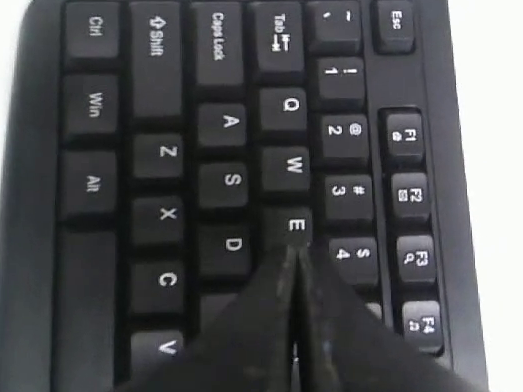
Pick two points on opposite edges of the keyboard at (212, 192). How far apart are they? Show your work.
Physical size ≈ 14.1 cm
Edge pixels: (0, 214), (463, 167)
Size in pixels = sqrt((463 - 0)^2 + (214 - 167)^2) = 465 px
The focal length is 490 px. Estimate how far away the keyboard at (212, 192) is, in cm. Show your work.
Distance = focal length * physical size / size in pixels = 490 * 14.1 / 465 = 14.9 cm
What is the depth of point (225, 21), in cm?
15.5
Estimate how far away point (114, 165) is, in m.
0.146
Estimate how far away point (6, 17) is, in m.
0.168
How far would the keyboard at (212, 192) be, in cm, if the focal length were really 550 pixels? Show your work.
Distance = focal length * physical size / size in pixels = 550 * 14.1 / 465 = 16.7 cm
